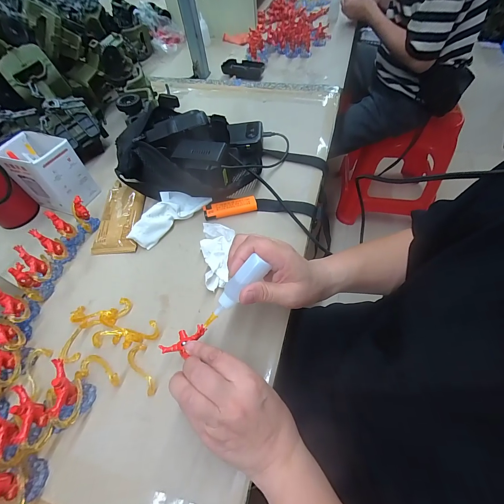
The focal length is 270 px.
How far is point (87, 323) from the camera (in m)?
0.33
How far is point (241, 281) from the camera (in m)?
0.26
